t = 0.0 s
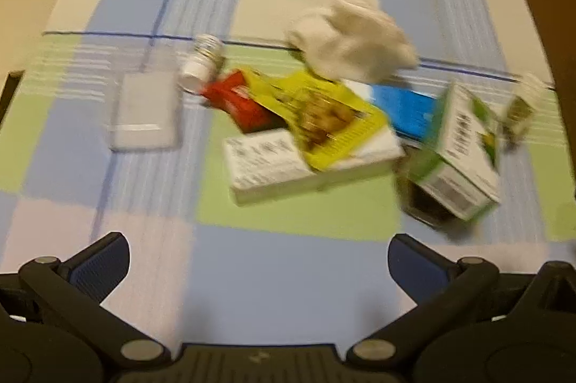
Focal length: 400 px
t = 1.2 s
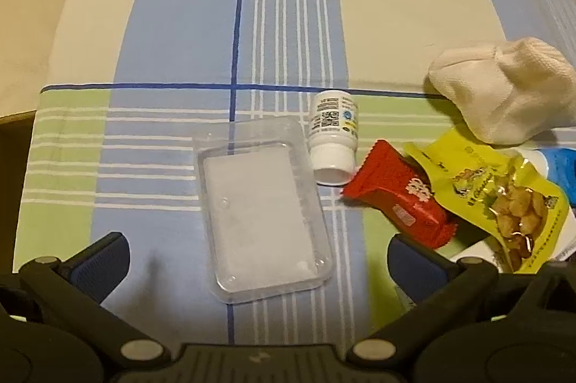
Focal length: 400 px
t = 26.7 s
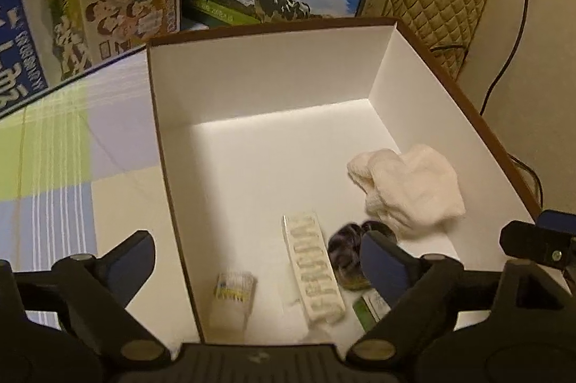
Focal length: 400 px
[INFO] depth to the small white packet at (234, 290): 10.8 inches.
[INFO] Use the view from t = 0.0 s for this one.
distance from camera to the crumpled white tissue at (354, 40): 12.0 inches.
